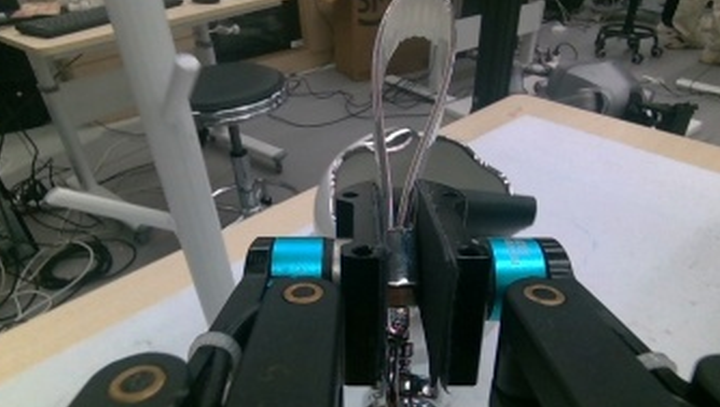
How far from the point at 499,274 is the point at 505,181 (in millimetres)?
261

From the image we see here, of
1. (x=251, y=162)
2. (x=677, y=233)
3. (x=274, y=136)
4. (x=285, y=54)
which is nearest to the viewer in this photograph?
(x=677, y=233)

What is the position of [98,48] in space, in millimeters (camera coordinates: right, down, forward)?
(-644, -381, 1149)

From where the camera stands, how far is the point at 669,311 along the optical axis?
33.6 centimetres

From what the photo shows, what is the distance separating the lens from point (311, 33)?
110.52 inches

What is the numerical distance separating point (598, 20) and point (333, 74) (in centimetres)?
227.0

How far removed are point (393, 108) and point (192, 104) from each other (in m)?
1.446

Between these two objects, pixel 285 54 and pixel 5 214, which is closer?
pixel 5 214

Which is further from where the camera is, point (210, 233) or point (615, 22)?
point (615, 22)

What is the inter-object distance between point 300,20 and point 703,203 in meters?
2.619

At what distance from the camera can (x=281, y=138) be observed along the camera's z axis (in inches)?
83.52

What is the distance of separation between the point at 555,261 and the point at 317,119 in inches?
89.31

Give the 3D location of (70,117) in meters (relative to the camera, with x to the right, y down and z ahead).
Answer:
(-0.942, -0.280, 1.511)

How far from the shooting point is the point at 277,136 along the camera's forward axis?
2.151 metres

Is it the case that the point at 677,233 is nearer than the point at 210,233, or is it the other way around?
the point at 210,233

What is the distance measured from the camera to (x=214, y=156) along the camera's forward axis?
6.444ft

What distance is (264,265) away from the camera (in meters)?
0.079

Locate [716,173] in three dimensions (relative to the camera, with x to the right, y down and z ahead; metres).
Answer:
(0.378, -0.032, 0.497)

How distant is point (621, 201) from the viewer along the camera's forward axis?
45.6cm

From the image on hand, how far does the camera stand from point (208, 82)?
1.171 meters

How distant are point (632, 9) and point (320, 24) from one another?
2.028 metres

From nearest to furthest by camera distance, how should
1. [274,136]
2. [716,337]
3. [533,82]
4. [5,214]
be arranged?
[716,337]
[5,214]
[274,136]
[533,82]

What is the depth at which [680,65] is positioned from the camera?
9.291 feet
